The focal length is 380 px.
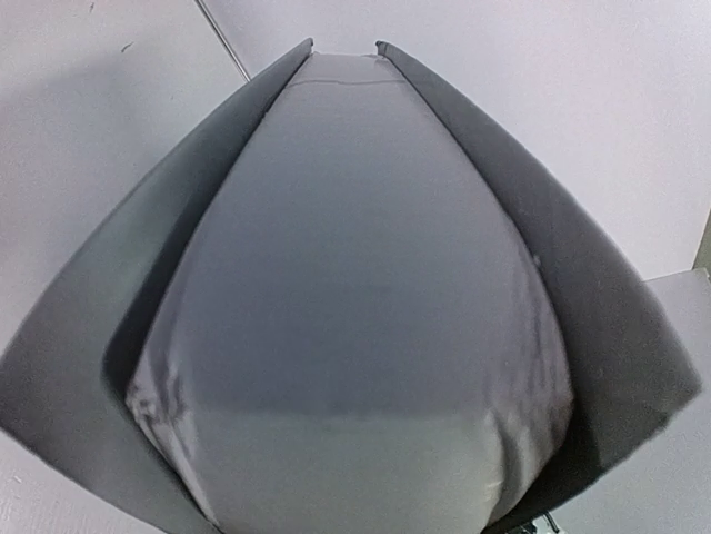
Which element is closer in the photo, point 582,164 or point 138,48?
point 138,48

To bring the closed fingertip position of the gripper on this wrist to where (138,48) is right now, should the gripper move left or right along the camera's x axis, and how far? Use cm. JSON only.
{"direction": "left", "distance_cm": 22.9}

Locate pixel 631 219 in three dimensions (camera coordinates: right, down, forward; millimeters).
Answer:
(668, -94, 709)

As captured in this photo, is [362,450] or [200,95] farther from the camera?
[200,95]

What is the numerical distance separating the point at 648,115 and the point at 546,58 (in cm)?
25.1

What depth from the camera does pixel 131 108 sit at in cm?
31.7

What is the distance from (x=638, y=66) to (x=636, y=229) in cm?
42.7

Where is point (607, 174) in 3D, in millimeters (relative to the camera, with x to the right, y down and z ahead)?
(536, -176, 637)

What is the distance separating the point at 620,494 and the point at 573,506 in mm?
108

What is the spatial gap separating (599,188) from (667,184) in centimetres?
18.7

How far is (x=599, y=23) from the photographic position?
42.5 centimetres

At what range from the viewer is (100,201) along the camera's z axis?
276 millimetres

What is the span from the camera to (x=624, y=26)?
1.355 ft

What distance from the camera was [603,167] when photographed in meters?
0.63

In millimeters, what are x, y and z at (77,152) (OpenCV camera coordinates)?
(-228, -91, 256)

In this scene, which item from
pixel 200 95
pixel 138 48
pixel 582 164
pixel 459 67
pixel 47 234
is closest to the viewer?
pixel 47 234

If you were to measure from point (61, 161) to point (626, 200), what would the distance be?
958 millimetres

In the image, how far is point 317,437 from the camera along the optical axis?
0.155ft

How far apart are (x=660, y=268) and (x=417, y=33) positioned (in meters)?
0.92

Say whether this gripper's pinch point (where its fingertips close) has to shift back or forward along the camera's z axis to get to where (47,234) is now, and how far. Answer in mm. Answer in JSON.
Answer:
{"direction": "forward", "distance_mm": 131}

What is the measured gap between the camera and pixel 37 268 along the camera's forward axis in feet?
0.70

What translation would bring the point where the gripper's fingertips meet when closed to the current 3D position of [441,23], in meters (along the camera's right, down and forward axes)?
(0.145, -0.409, 0.392)

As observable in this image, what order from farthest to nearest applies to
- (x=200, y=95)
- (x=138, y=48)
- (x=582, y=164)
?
(x=582, y=164) → (x=200, y=95) → (x=138, y=48)

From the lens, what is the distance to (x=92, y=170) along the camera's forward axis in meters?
0.27

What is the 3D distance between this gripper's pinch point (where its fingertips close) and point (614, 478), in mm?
875

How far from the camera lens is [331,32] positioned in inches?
20.33
